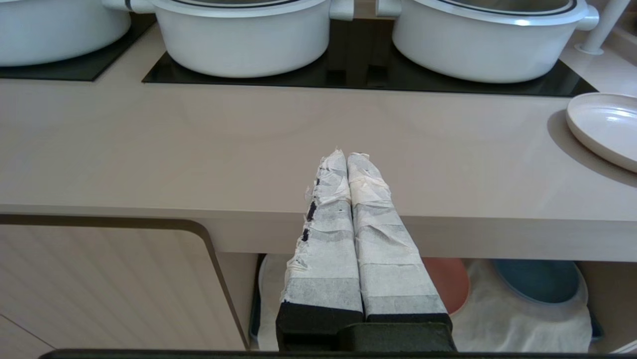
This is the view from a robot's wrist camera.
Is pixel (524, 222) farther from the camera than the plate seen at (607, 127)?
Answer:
No
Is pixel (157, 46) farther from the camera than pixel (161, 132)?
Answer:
Yes
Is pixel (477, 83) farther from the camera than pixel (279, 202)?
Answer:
Yes
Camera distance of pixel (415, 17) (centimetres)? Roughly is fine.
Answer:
Estimated at 58 cm.
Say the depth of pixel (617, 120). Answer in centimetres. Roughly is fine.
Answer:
It's 52 cm away.
